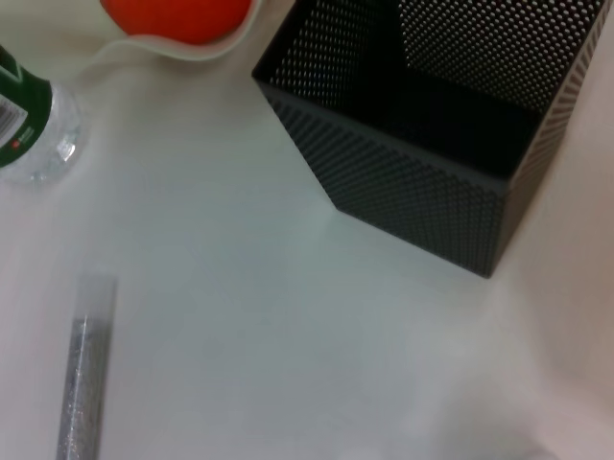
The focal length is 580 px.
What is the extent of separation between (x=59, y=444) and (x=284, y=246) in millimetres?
123

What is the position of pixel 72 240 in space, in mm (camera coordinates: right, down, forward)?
(-115, 4, 280)

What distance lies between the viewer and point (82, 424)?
0.244 metres

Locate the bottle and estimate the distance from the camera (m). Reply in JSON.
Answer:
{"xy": [24, 115], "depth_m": 0.254}

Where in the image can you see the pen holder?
[422,144]

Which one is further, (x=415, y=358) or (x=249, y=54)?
(x=249, y=54)

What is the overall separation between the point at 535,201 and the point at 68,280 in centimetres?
21.0

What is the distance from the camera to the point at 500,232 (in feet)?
0.555

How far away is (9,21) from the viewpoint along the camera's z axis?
0.331m

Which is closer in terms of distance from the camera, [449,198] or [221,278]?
[449,198]

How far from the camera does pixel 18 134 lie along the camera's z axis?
257mm

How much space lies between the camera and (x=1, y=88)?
0.240 m

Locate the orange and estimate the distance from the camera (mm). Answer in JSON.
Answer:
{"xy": [177, 14], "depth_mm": 259}

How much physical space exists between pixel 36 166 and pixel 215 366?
0.424 ft

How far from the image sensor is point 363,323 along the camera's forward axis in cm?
23.5

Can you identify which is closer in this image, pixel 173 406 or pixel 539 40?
pixel 539 40

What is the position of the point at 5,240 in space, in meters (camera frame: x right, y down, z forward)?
(-0.152, 0.004, 0.290)

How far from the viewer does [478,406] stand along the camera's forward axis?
0.216m

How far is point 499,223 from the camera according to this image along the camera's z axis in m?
0.160

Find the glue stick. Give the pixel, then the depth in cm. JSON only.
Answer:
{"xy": [86, 374], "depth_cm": 25.0}

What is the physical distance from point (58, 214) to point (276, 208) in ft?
0.367
